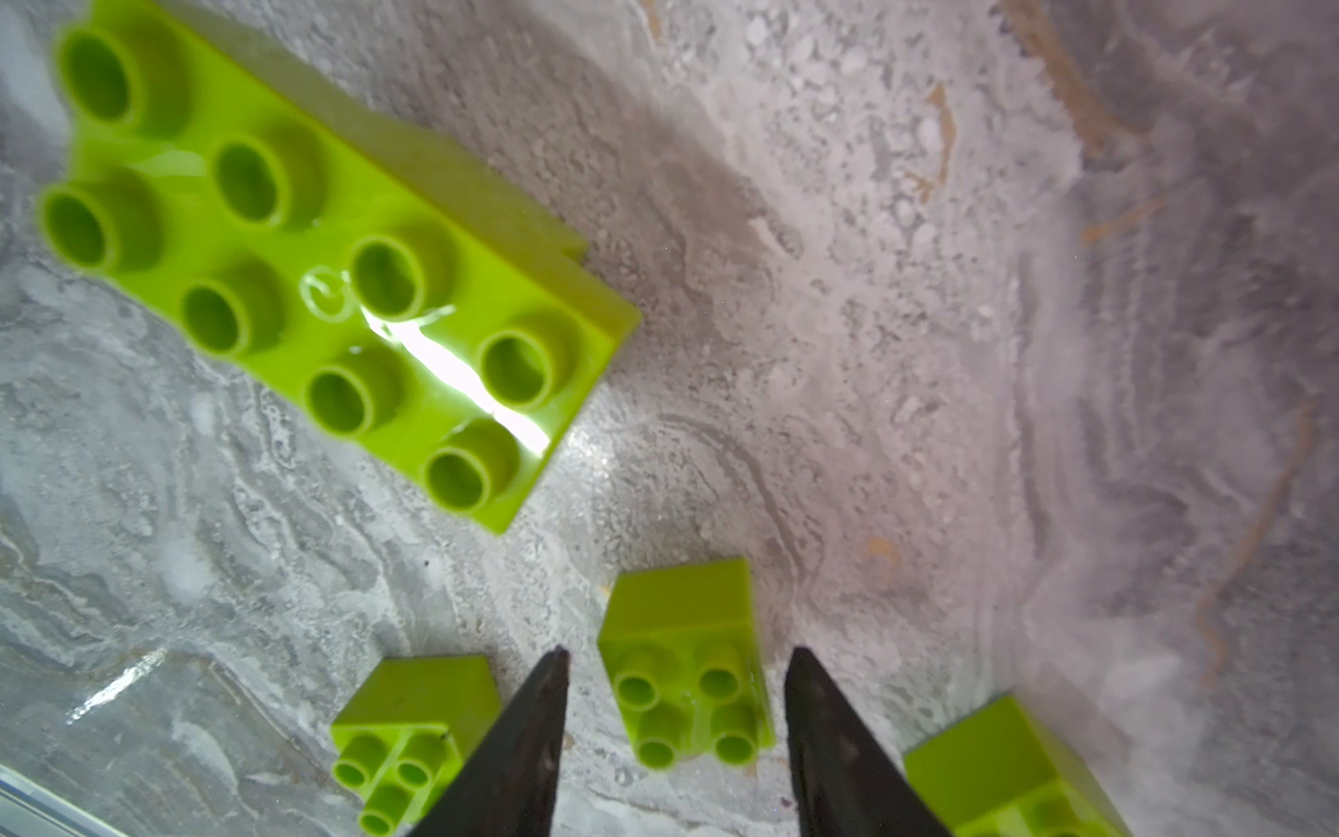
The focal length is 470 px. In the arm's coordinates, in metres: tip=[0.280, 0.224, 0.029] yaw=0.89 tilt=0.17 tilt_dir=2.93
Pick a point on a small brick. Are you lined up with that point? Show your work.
Small brick: at (684, 666)
Where the gripper would land: (672, 678)
Gap right in the image: about 0.002 m
Gap up in the image: about 0.003 m
Image right, in the arm's axes = (cos(yaw), sin(yaw)) = (cos(0.89), sin(0.89)) = (0.629, 0.777)
Image up, in the arm's axes = (-sin(yaw), cos(yaw)) = (-0.777, 0.629)
Move = gap right * image right + gap up * image up = 0.002 * (0.629, 0.777) + 0.003 * (-0.777, 0.629) = (-0.001, 0.003) m
Target = tip + move = (0.280, 0.224) + (-0.001, 0.003) = (0.279, 0.227) m
Distance to move = sqrt((-0.001)^2 + 0.003^2) = 0.003 m
Lined up (within 0.02 m)? 0.003 < 0.02, so yes
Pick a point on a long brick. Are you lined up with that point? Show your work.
Long brick: at (325, 268)
Where the gripper would land: (672, 678)
Gap right in the image: about -0.039 m
Gap up in the image: about 0.075 m
Image right, in the arm's axes = (cos(yaw), sin(yaw)) = (cos(0.89), sin(0.89)) = (0.629, 0.777)
Image up, in the arm's axes = (-sin(yaw), cos(yaw)) = (-0.777, 0.629)
Move = gap right * image right + gap up * image up = -0.039 * (0.629, 0.777) + 0.075 * (-0.777, 0.629) = (-0.083, 0.017) m
Target = tip + move = (0.280, 0.224) + (-0.083, 0.017) = (0.197, 0.241) m
Distance to move = sqrt((-0.083)^2 + 0.017^2) = 0.085 m
Lined up (within 0.02 m)? 0.085 >= 0.02, so no
